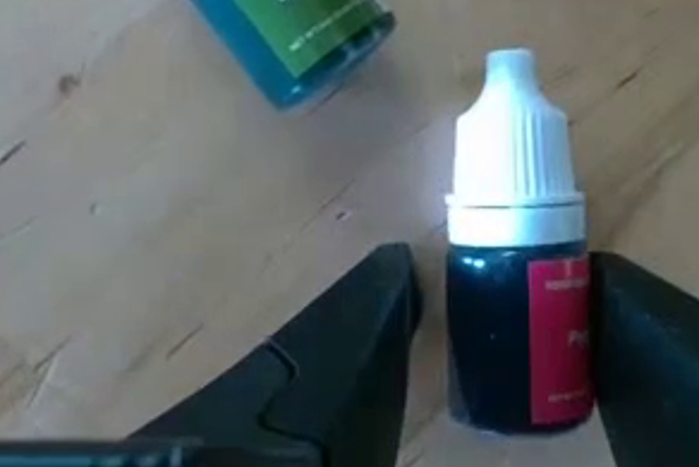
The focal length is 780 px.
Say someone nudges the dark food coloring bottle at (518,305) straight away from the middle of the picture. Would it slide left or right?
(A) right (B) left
(A)
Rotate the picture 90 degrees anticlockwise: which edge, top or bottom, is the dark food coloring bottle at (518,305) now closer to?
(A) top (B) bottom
(A)
